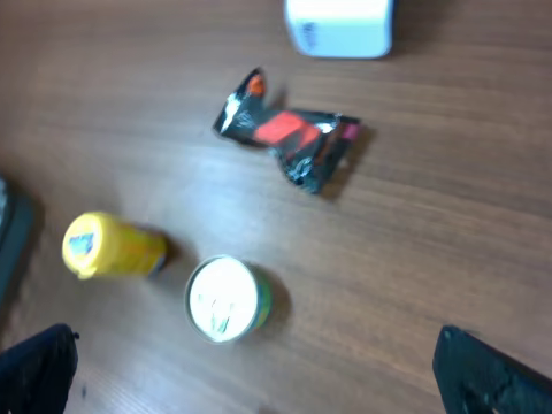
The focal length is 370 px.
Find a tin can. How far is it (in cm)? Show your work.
Position in the image: (227, 292)
Endpoints: (189, 277), (260, 326)
Apparent size = √((260 − 189)² + (326 − 277)²) = 86 px
Physical size ≈ 8.0 cm
Distance = focal length × physical size / apparent size = 370 × 8.0 / 86 = 34.4 cm
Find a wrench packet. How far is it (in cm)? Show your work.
Position in the image: (308, 137)
Endpoints: (235, 92), (340, 160)
Apparent size = √((340 − 235)² + (160 − 92)²) = 125 px
Physical size ≈ 12.4 cm
Distance = focal length × physical size / apparent size = 370 × 12.4 / 125 = 36.7 cm
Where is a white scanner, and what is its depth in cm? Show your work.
Position in the image: (339, 28)
Endpoints: (289, 29), (390, 29)
Apparent size = 390 − 289 = 101 px
Physical size ≈ 9.1 cm
Distance = focal length × physical size / apparent size = 370 × 9.1 / 101 = 33.3 cm
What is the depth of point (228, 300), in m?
0.33
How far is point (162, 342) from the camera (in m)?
0.39
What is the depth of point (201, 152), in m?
0.42
